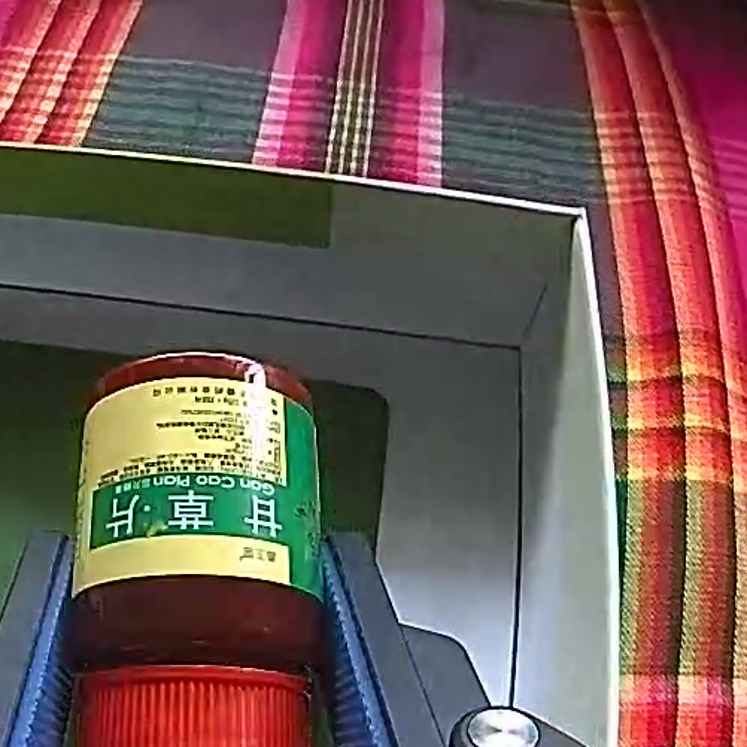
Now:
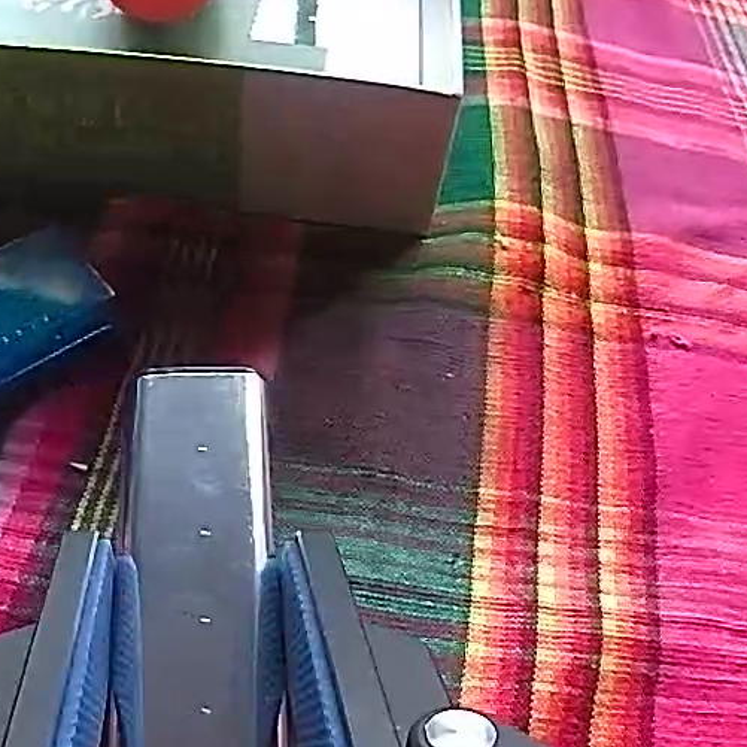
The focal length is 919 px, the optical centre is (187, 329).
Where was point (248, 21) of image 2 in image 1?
out of view
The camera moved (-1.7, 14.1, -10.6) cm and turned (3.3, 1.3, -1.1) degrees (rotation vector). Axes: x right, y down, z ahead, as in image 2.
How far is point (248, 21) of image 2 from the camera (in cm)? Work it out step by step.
Match in image 1: out of view, so can't triangulate
Estimated depth ≈ 21.8 cm
